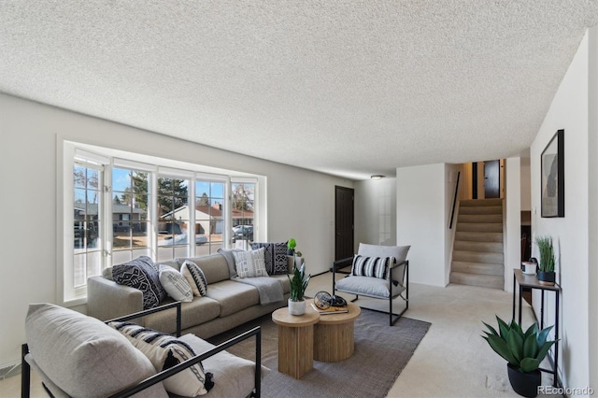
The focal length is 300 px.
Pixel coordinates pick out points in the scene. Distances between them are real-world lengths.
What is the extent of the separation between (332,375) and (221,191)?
3.23 m

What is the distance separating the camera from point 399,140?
383 cm

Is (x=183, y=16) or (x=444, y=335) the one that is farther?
(x=444, y=335)

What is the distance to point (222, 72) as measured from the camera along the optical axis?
2.00 meters

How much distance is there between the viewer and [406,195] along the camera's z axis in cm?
582

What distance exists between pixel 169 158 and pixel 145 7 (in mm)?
2462

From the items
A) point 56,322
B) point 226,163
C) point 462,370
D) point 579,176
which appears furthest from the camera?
point 226,163

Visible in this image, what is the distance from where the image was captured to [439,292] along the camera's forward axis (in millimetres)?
4910

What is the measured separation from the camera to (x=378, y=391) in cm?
222

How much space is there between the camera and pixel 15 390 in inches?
86.5

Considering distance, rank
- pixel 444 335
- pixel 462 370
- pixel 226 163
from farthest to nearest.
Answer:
pixel 226 163 > pixel 444 335 > pixel 462 370

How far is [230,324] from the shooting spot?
10.5ft

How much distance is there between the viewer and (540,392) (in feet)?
7.15

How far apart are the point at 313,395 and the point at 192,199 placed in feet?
10.2

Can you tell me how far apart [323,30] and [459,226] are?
617cm

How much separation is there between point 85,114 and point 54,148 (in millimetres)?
416

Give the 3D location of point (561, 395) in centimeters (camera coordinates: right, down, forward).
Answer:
(184, 138, 213)

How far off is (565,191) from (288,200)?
165 inches

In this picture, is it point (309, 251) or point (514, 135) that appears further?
point (309, 251)

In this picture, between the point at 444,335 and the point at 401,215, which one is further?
the point at 401,215

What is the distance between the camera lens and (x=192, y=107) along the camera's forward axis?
2672 mm

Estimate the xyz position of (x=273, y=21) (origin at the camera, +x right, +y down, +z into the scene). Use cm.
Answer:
(-12, -86, 147)

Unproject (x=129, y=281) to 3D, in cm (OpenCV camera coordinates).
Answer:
(-153, 75, 274)
